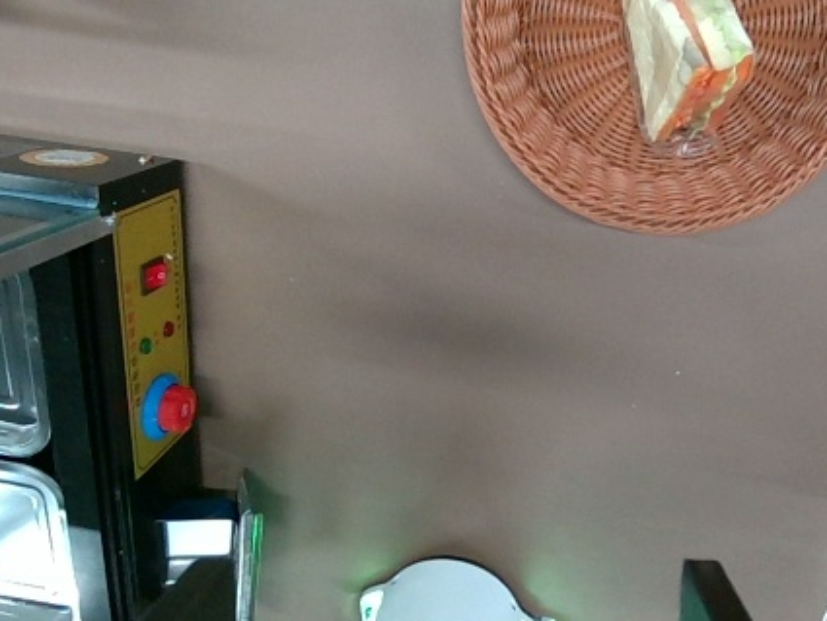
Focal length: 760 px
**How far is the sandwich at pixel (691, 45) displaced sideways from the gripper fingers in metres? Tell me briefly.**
Looks like 0.116 m right.

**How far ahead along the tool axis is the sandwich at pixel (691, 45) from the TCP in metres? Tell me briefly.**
0.319 m or so.

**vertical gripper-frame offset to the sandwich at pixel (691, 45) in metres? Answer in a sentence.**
Moving 0.172 m up aligns it.

